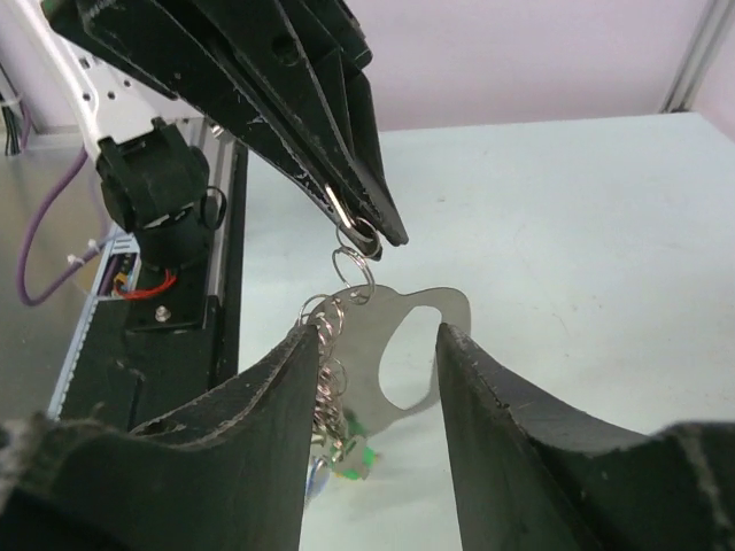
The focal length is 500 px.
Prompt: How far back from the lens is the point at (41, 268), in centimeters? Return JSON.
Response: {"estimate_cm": 53.3}

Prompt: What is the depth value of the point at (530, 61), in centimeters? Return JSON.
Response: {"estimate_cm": 74.6}

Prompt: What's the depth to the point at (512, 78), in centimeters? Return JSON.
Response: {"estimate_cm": 76.3}

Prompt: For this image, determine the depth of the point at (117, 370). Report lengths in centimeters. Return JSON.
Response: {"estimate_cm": 43.7}

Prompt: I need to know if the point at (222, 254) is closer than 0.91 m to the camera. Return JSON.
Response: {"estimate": true}

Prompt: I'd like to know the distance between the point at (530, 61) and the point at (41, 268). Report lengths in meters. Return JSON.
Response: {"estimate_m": 0.709}

